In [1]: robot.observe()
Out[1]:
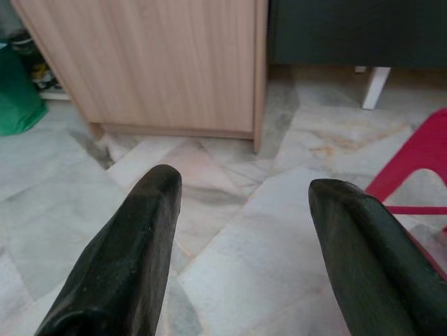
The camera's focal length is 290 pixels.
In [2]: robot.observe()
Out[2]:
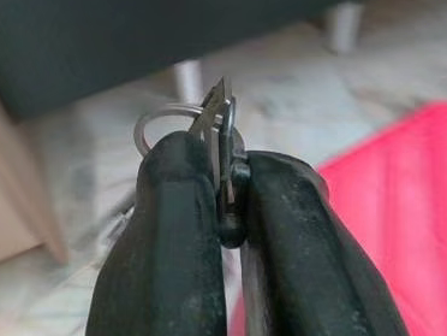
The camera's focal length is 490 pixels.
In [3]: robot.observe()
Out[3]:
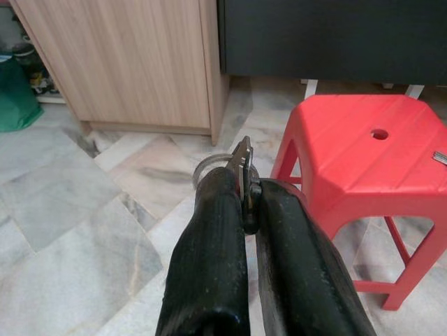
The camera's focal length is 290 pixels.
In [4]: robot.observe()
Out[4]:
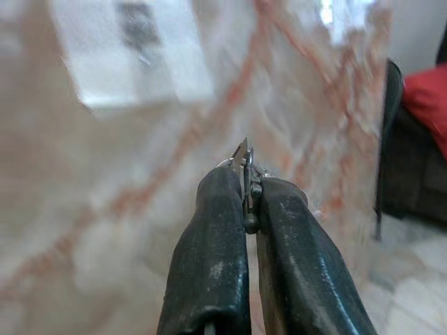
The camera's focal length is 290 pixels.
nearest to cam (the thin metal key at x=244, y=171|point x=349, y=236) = the thin metal key at x=244, y=171
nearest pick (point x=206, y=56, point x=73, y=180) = point x=73, y=180
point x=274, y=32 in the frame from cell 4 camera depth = 26.6 centimeters
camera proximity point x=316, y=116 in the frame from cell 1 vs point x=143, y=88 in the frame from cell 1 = point x=143, y=88 in the frame from cell 1
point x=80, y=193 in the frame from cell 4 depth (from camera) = 17.3 centimeters
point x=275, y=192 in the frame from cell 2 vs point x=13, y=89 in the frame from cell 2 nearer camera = point x=275, y=192 in the frame from cell 2
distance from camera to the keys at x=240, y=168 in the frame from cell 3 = 9.6 centimeters
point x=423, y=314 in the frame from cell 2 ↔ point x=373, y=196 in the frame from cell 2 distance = 10.3 centimeters
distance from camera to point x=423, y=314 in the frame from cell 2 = 36.8 centimeters
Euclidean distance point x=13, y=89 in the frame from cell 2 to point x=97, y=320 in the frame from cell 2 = 78.6 centimeters
